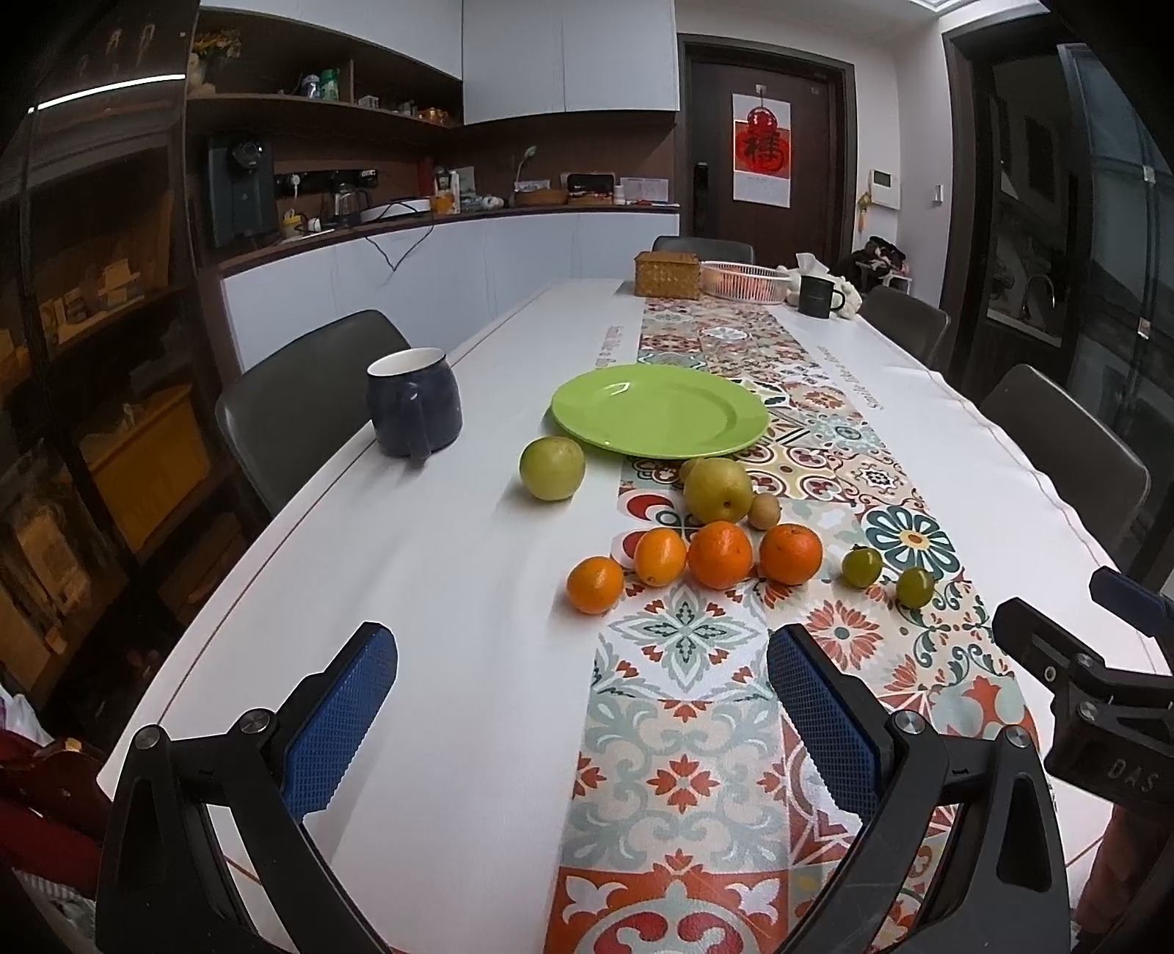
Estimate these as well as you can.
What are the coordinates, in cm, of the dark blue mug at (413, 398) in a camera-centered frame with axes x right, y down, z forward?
(-14.1, -8.4, 35.3)

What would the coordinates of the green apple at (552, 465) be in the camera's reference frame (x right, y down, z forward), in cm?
(-2.1, -2.4, 32.0)

